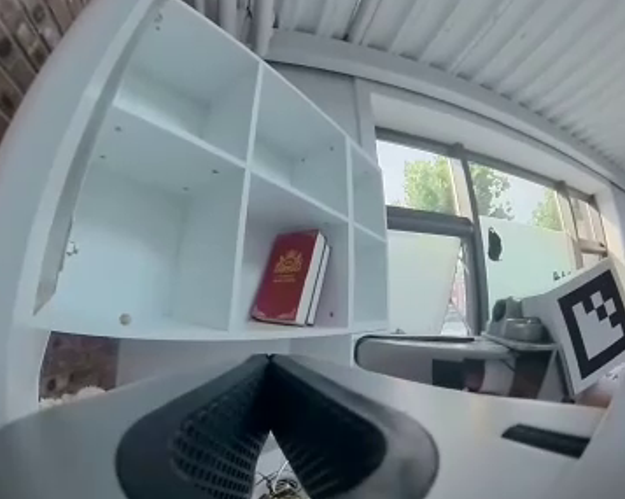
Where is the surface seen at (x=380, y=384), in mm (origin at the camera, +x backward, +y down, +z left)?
(-86, 46, -24)

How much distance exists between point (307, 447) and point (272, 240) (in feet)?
2.519

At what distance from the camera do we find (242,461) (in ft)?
0.286

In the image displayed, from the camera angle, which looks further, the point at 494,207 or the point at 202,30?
the point at 494,207

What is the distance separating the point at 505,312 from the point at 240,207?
419mm

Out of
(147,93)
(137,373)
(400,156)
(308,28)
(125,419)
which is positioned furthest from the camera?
(400,156)

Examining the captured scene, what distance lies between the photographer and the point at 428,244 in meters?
1.803

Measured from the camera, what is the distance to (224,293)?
446 millimetres

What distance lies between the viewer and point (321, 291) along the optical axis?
31.01 inches

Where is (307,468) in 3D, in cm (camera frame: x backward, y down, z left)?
(-8.4, 8.0, 0.0)

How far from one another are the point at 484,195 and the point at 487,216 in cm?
18.4

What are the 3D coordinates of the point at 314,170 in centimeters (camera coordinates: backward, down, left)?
(-91.3, -27.9, -1.0)

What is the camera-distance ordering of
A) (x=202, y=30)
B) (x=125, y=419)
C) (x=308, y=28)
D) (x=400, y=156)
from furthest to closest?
1. (x=400, y=156)
2. (x=308, y=28)
3. (x=202, y=30)
4. (x=125, y=419)

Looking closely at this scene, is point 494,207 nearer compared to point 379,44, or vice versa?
point 379,44

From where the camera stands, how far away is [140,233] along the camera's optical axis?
0.509 m

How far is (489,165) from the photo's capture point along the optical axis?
212.7cm

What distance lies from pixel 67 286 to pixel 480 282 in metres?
2.127

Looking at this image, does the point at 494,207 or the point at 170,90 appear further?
the point at 494,207

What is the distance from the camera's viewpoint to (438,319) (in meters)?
1.765

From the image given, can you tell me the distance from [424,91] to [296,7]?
3.255 feet

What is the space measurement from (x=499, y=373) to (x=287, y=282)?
0.600 m

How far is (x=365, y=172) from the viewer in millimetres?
1055

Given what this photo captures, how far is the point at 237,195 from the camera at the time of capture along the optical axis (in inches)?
19.01
